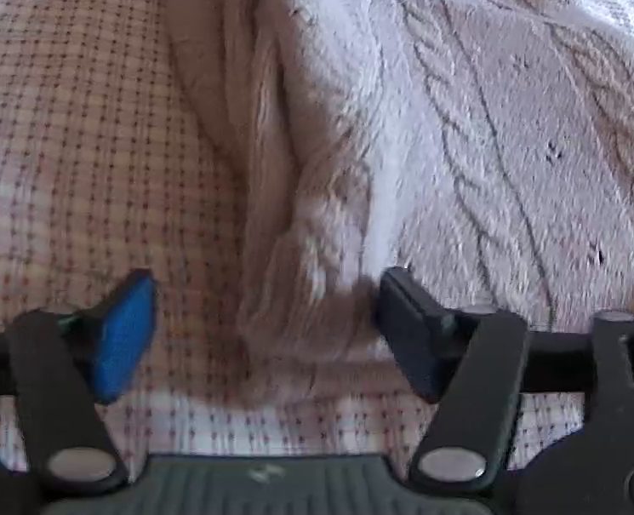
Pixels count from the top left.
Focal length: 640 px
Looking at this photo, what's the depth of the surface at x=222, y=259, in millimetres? 212 millimetres.
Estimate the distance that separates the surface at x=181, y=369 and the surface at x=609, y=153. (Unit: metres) 0.186 metres.
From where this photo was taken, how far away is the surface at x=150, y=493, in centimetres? 6.1 centimetres.
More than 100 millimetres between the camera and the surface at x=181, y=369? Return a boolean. True
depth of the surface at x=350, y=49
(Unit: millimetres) 207 millimetres.
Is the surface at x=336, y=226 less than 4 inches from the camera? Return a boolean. False
